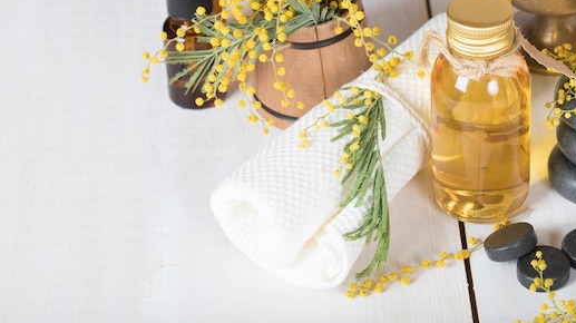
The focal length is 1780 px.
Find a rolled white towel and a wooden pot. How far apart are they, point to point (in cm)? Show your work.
Rolled white towel: pixel (311, 188), depth ≈ 91.5 cm
Wooden pot: pixel (309, 70), depth ≈ 98.1 cm
Gap in the image plane ≈ 6.2 cm
Depth gap = 98.1 - 91.5 = 6.6 cm
Straight-line distance = √(gap in the image plane² + depth gap²) = √(6.2² + 6.6²) = 9.1 cm
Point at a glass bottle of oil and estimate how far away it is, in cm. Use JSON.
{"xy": [480, 114], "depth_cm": 92.6}
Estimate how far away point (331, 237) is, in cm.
91.7
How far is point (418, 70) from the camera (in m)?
0.956
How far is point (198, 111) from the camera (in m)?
1.034
